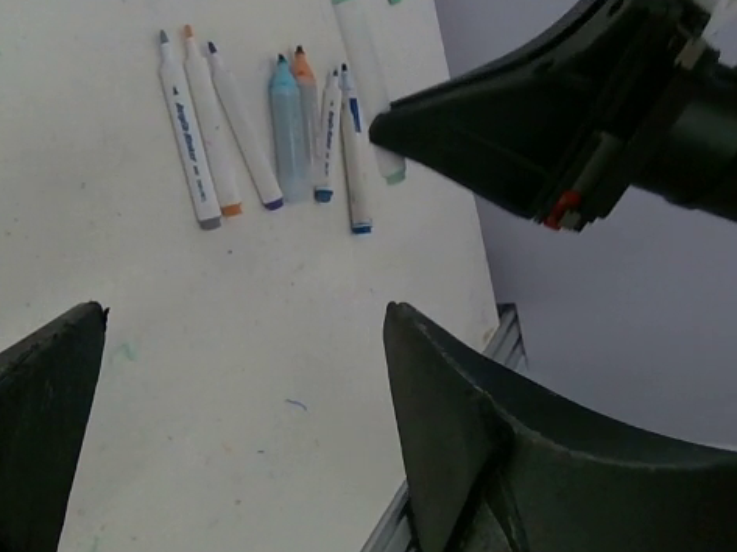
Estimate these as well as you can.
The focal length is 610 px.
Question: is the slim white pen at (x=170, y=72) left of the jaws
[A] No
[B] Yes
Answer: B

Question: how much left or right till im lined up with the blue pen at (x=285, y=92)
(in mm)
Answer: right 14 mm

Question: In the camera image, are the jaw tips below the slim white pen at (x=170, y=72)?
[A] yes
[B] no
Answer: A

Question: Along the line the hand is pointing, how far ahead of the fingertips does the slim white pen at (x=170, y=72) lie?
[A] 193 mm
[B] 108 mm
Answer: A

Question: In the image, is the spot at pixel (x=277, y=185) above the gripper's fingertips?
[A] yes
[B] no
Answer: A

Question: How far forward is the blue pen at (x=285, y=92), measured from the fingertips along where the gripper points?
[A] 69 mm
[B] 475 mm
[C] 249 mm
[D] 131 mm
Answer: C

